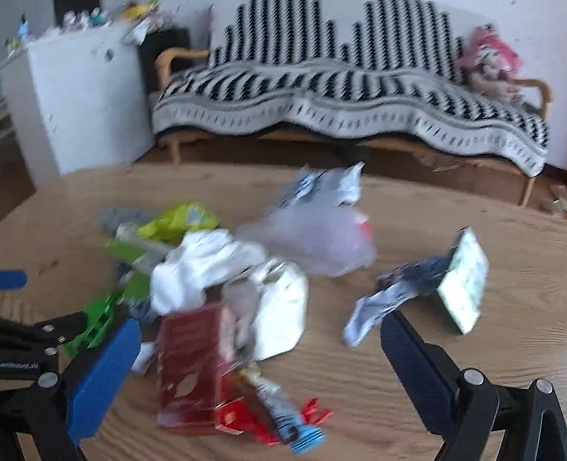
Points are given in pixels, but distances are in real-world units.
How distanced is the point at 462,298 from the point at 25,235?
630 mm

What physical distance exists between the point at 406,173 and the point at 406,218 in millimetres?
1185

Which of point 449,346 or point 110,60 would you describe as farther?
point 110,60

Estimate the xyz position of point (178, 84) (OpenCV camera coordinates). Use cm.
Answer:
(-43.9, -62.7, 109.0)

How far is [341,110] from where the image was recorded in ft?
3.081

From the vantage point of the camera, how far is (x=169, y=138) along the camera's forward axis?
1.197 m

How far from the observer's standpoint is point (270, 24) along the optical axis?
1.273 m

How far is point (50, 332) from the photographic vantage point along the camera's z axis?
14.4cm

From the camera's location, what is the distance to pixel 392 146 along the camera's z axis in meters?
0.976

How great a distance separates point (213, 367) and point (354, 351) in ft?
0.384

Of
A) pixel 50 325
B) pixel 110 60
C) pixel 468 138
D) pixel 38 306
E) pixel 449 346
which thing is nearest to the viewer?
pixel 50 325

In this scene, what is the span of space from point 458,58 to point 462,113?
1.980 ft

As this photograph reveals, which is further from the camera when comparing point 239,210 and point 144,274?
point 239,210

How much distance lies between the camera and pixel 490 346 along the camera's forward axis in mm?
204

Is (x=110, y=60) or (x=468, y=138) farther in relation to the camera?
(x=110, y=60)

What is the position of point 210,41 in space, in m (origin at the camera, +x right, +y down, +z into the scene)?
(-0.393, -1.076, 1.379)

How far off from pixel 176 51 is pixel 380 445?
1469 millimetres

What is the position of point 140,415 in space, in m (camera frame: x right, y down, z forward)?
(-0.108, 0.144, 0.174)

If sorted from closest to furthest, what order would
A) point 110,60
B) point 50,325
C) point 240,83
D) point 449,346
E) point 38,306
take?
point 50,325 → point 449,346 → point 38,306 → point 240,83 → point 110,60

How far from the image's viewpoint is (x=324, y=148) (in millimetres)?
1627

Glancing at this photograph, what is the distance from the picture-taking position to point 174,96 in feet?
3.443

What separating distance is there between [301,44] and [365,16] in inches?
14.81

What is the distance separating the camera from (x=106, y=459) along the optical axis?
0.139m
